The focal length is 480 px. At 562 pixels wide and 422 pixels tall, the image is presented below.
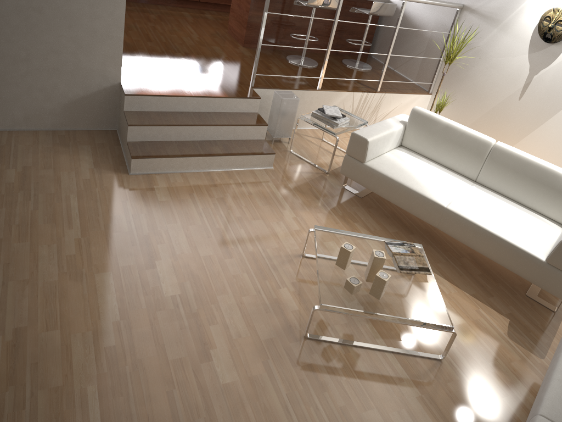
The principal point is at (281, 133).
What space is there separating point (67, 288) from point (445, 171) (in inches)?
114

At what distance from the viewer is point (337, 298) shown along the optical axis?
101 inches

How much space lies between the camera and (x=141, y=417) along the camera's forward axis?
80.7 inches

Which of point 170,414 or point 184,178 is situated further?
point 184,178

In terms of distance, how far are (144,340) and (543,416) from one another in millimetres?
1821

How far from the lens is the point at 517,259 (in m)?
3.17

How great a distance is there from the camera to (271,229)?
11.2ft

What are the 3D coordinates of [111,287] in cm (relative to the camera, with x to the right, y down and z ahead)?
(-94, 84, 265)

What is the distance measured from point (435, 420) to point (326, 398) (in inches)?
21.2

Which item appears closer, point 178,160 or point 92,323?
point 92,323

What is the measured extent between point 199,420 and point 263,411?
0.95 ft

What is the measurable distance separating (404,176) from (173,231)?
1.78 meters

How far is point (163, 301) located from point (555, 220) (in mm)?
2829

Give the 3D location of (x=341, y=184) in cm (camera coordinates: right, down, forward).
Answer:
(53, 44, 419)

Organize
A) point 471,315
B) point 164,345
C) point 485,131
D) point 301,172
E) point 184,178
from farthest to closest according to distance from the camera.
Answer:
point 485,131, point 301,172, point 184,178, point 471,315, point 164,345

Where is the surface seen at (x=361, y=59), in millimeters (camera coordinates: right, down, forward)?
(1079, -991, 6409)

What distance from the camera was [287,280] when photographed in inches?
117

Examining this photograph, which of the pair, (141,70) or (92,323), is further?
(141,70)

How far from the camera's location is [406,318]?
2.54 m

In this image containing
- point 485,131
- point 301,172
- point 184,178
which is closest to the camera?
point 184,178

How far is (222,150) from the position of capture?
400 cm

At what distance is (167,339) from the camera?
2424 millimetres

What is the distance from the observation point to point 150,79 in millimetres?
4275
